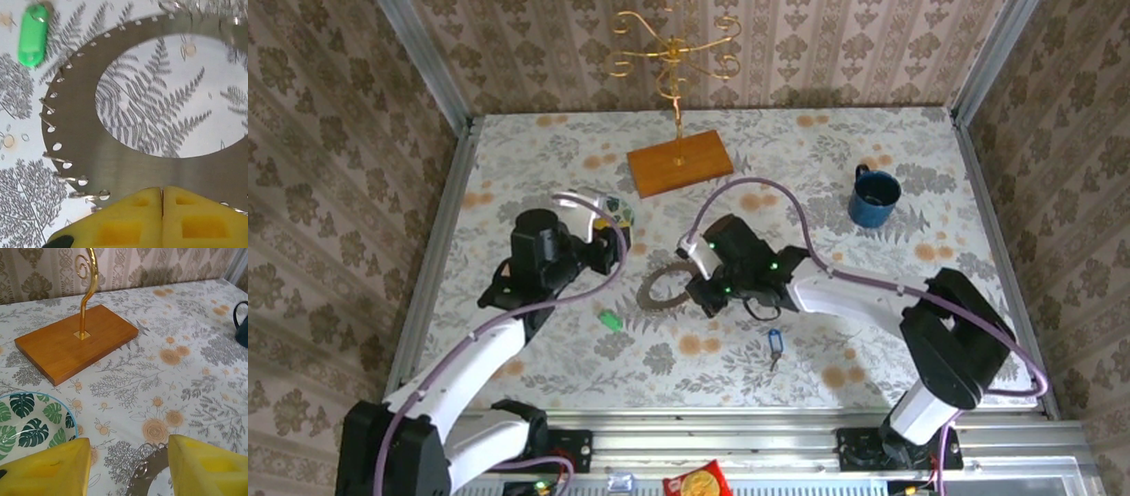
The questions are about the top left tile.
| length (the green key at (32, 45)) | 50 millimetres |
| the green key at (32, 45) z distance from camera | 211 millimetres |
